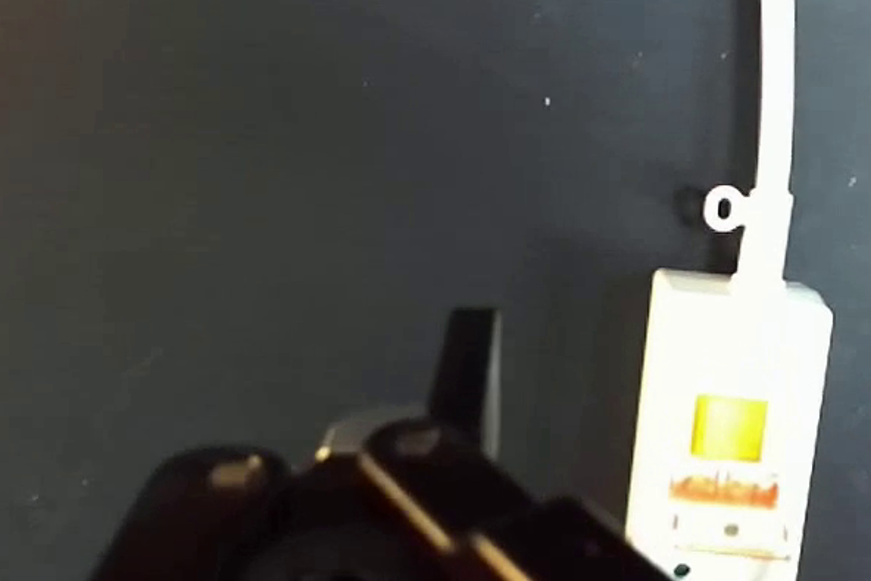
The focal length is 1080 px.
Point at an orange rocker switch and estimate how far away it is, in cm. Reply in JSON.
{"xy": [729, 427], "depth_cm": 32.0}
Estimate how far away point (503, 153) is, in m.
0.340
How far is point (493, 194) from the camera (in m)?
0.343
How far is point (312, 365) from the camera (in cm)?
35.4
